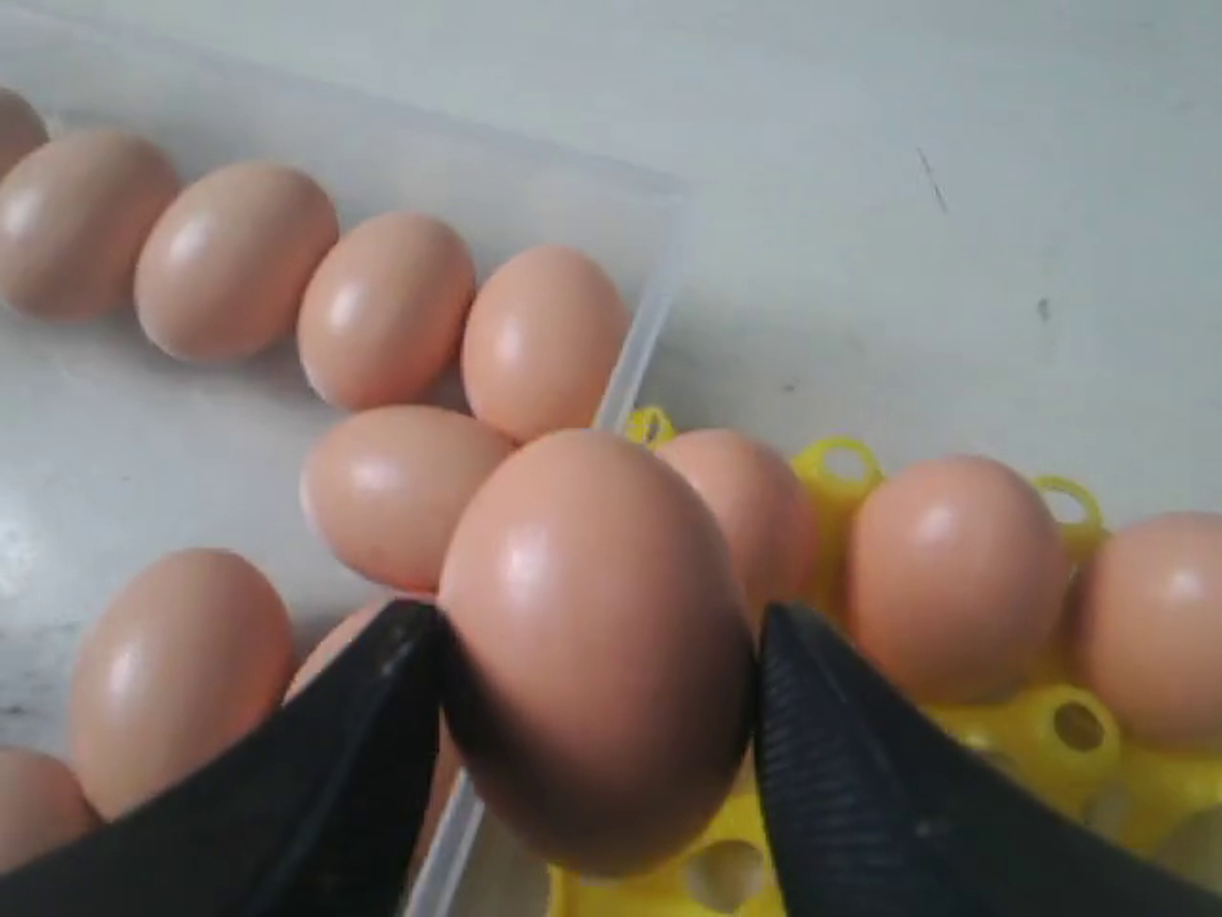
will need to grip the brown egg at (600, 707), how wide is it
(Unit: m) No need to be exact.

approx. 0.04 m

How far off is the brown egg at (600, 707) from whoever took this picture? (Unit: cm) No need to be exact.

approx. 11 cm

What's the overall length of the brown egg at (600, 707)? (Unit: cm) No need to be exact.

approx. 5 cm

